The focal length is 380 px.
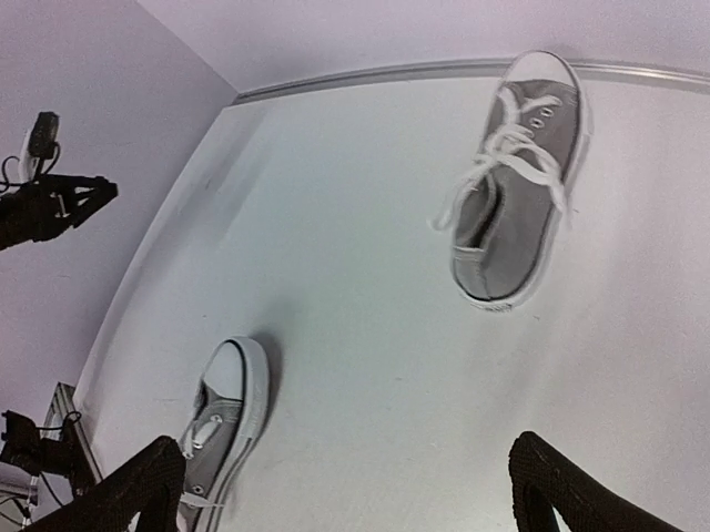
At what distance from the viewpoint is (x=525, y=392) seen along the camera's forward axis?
0.750 ft

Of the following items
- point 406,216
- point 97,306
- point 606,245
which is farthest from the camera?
point 97,306

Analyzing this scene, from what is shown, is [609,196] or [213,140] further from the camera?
[213,140]

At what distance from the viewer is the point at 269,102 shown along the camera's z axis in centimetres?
62.5

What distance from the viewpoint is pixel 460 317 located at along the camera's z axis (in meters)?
0.28

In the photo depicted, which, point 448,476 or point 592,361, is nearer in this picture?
point 592,361

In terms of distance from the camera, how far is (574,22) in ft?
0.94

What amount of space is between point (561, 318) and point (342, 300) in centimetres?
19.0

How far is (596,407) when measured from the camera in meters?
0.20

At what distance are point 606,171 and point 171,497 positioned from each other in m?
0.34

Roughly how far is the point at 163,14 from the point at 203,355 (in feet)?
2.14

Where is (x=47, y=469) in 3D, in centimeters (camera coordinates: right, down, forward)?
(-49.7, 33.7, 43.6)

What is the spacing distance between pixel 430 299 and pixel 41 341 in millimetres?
734

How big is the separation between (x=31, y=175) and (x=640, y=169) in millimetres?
601

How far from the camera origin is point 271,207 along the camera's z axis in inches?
18.61

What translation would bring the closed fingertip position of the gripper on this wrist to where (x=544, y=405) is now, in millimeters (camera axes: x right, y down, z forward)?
(128, 40, 124)

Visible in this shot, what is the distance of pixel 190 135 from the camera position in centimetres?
73.6

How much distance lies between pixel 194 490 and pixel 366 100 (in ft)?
1.59

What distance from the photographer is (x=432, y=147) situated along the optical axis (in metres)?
0.37

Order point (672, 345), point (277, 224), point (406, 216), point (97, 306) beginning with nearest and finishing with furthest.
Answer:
point (672, 345)
point (406, 216)
point (277, 224)
point (97, 306)

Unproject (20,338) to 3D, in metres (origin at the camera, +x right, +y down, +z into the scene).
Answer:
(-0.631, 0.139, 0.544)

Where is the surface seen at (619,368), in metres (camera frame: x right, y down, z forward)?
(0.176, 0.066, 0.198)

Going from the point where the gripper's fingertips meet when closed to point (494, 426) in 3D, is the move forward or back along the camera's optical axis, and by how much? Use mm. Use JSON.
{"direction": "forward", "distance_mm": 137}

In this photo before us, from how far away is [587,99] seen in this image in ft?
0.94

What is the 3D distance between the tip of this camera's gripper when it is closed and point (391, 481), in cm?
19.3

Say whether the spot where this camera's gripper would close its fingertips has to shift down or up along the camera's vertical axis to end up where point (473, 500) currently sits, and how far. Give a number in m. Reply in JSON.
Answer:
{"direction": "down", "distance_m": 0.106}

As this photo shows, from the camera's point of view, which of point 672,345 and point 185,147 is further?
point 185,147
